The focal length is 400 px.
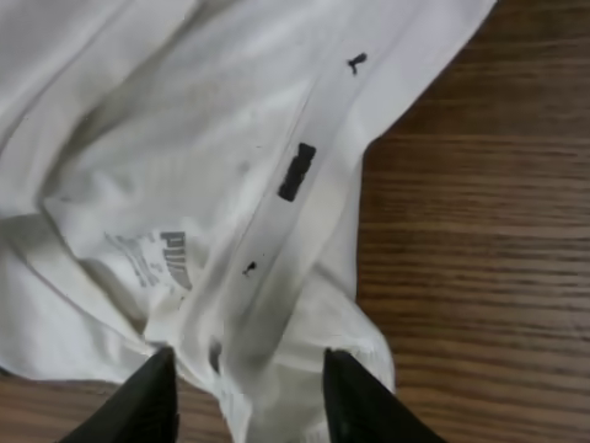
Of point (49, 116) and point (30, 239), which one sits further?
point (30, 239)

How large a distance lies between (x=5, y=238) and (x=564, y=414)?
0.204m

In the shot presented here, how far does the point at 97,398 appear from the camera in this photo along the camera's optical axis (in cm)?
20.9

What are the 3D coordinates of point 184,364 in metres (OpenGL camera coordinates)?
(-0.034, -0.044, -0.120)

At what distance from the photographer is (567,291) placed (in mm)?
138

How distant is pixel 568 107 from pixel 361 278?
81 millimetres

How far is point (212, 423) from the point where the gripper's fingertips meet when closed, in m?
0.128

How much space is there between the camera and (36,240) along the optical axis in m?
0.117

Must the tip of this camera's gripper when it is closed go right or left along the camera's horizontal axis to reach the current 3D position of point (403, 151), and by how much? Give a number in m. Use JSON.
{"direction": "right", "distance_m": 0.043}

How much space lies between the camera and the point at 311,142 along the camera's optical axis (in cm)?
9.9

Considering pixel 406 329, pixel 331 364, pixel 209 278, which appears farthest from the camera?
pixel 406 329

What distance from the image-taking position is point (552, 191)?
0.127 meters

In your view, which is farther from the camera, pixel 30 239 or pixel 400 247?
pixel 400 247

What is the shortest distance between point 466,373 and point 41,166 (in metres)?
0.160

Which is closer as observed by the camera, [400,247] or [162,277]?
[162,277]

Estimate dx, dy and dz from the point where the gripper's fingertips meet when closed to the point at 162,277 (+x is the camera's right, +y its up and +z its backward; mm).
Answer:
(-31, 17, -24)

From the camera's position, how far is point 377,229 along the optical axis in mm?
141

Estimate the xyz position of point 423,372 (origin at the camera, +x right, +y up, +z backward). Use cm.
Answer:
(5.0, -5.9, -16.1)

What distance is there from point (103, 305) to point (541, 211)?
0.143m

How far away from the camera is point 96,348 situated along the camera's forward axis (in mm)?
137

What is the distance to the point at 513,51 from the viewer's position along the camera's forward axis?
114 mm

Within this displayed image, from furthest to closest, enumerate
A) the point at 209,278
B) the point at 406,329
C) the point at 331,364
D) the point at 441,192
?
the point at 406,329 > the point at 441,192 > the point at 209,278 > the point at 331,364

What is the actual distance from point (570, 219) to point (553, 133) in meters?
0.028

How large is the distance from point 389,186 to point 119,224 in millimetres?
85

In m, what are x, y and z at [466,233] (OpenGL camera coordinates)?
(0.056, -0.004, -0.136)

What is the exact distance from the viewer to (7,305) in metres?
0.128

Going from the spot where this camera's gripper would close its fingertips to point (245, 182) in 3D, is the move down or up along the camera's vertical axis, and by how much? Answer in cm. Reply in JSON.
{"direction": "up", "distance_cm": 4.5}
